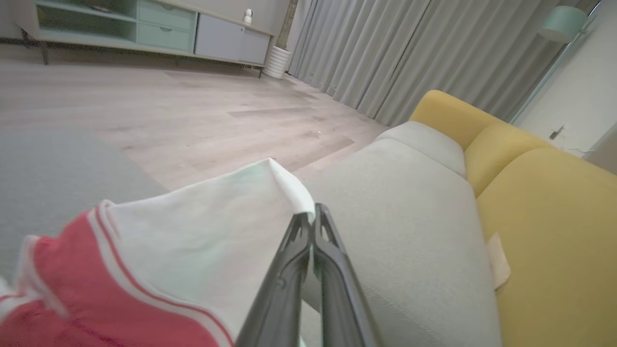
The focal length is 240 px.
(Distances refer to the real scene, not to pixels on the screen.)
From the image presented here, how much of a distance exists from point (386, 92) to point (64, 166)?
3.46 metres

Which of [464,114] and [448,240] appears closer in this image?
[448,240]

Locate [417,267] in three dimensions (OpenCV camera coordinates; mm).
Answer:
(224, 153, 487)

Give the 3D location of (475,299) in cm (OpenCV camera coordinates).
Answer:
(35.1, 22.4, 49.1)

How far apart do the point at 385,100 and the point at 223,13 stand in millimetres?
2183

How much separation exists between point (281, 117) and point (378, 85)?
1882 mm

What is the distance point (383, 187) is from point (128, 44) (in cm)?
197.3

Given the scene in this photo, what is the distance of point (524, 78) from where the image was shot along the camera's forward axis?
2487 millimetres

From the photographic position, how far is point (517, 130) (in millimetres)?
1385

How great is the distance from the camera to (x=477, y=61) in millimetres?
2647

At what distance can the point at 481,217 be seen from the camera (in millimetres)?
983

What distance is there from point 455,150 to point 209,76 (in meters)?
2.20

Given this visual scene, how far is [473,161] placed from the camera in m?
1.54

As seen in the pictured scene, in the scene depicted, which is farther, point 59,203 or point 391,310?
point 391,310

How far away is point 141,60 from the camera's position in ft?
6.31

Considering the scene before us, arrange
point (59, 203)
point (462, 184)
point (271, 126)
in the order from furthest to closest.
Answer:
point (271, 126), point (462, 184), point (59, 203)

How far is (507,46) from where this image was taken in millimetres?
2469

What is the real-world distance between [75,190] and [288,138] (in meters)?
1.44

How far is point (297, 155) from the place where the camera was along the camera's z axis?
1532 millimetres

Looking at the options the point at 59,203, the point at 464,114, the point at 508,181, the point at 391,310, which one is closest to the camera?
the point at 59,203

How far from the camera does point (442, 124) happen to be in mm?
2276

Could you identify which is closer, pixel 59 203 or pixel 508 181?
pixel 59 203

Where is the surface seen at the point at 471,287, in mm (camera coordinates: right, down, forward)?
(357, 209, 512)
